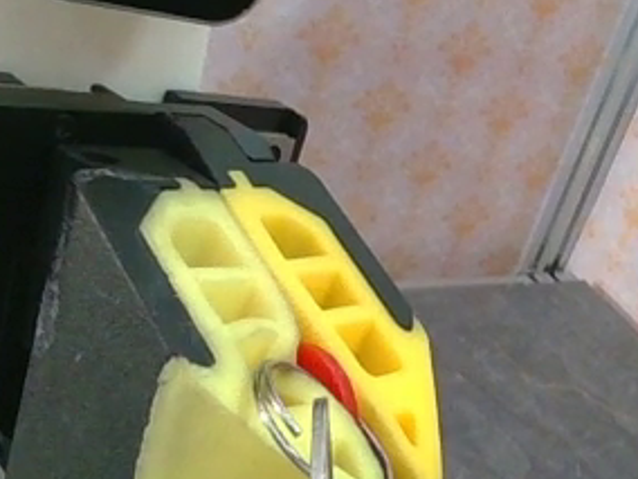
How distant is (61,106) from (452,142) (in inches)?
29.95

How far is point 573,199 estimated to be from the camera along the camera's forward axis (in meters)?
0.958

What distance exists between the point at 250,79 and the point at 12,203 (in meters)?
0.621

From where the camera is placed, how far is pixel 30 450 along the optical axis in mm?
140

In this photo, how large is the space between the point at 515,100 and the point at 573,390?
11.52 inches

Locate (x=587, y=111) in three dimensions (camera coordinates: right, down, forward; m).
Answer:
(0.281, -0.134, 0.917)

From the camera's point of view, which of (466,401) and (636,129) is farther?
(636,129)

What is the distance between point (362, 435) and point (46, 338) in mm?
51

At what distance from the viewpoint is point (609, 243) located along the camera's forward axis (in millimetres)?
940

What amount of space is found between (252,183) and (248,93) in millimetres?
619

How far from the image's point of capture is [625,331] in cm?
87.6

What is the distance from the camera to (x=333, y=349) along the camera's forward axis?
13.2cm

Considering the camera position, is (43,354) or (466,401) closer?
(43,354)

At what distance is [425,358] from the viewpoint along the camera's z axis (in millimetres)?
144

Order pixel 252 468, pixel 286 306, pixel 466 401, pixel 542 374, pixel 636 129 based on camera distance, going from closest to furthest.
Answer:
pixel 252 468, pixel 286 306, pixel 466 401, pixel 542 374, pixel 636 129

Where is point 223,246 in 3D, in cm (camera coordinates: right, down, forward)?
(-1.5, 0.1, 13.8)

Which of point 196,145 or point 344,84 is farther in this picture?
point 344,84

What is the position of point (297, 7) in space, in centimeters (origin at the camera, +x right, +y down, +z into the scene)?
(-1.8, -19.3, 73.0)

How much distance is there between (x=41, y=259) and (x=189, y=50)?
5.6 centimetres

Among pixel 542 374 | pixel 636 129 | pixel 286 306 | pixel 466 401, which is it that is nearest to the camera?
pixel 286 306

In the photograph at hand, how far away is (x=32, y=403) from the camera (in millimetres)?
139

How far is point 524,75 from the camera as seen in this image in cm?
86.5

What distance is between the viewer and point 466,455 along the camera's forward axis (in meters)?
0.671
